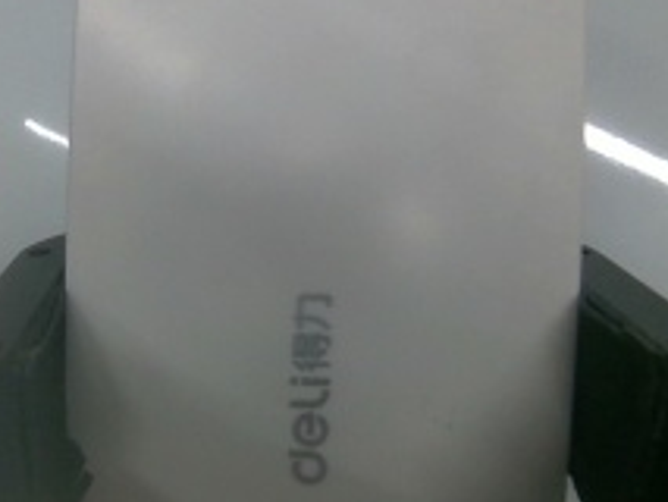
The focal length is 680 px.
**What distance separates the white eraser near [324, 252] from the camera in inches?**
3.0 in

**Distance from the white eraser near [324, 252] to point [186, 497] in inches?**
1.3 in

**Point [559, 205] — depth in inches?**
3.2 in

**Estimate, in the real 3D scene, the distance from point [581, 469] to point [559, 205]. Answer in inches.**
1.2 in

